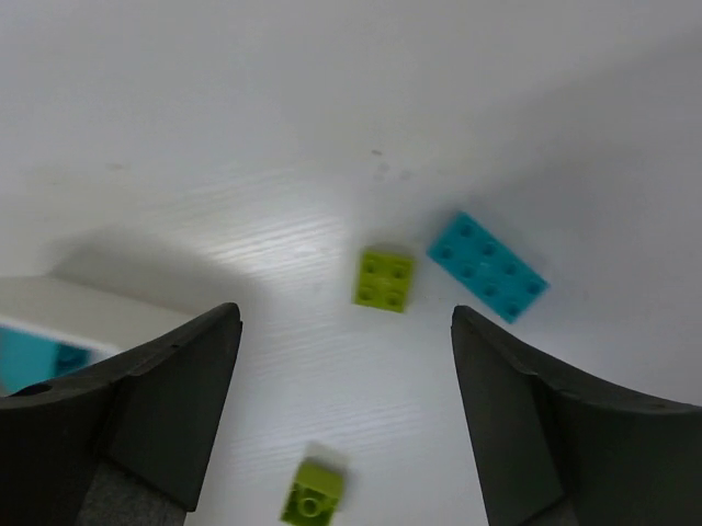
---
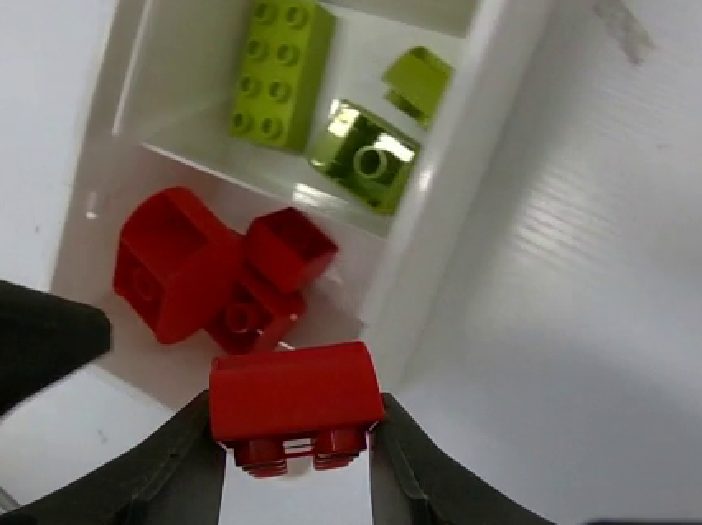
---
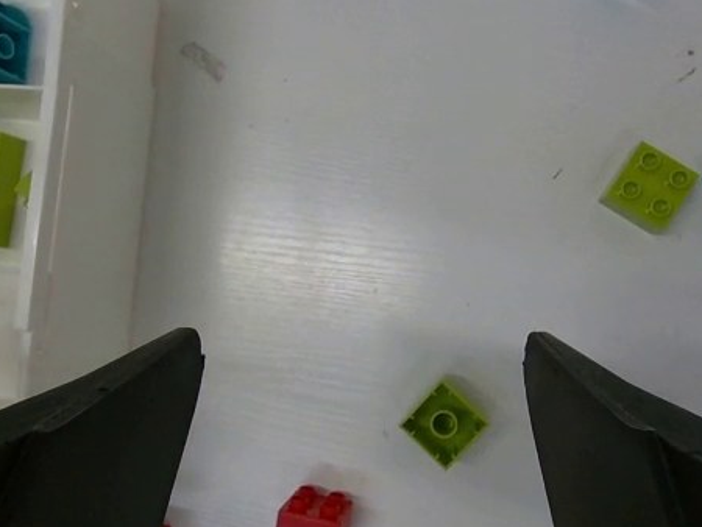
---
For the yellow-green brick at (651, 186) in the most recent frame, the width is 3 cm.
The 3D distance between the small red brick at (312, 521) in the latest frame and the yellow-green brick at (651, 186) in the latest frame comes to 23 cm.
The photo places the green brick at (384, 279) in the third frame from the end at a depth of 25 cm.
